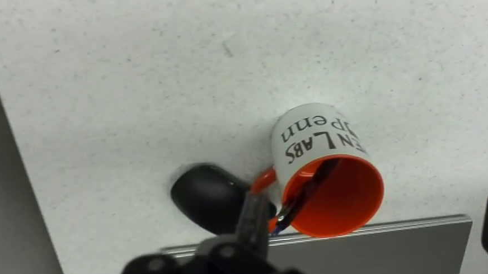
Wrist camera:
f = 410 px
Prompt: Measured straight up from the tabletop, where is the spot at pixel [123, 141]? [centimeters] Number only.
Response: 0.0

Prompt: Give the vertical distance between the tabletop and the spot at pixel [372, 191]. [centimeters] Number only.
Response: 8.8

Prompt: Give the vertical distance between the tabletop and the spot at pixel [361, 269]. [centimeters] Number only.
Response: 1.7

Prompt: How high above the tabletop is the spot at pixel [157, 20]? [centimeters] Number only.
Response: 0.0

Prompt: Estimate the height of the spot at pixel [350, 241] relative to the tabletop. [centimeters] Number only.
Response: 1.6

